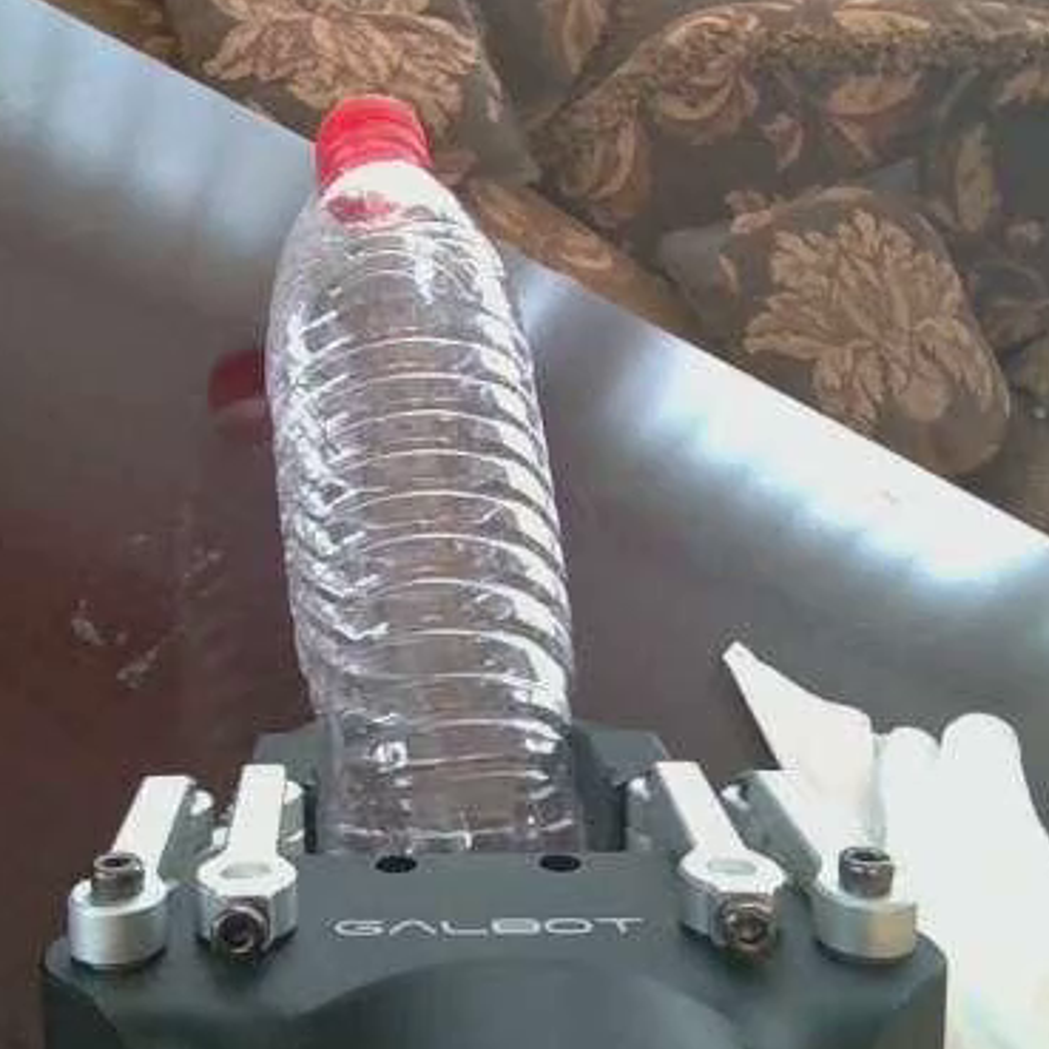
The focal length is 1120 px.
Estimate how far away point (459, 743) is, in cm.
21.7
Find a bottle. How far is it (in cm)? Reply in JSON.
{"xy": [419, 518], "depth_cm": 23.6}
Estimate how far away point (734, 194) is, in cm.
130.4
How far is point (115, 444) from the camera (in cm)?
27.1
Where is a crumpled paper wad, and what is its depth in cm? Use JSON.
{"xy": [987, 916], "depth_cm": 26.1}
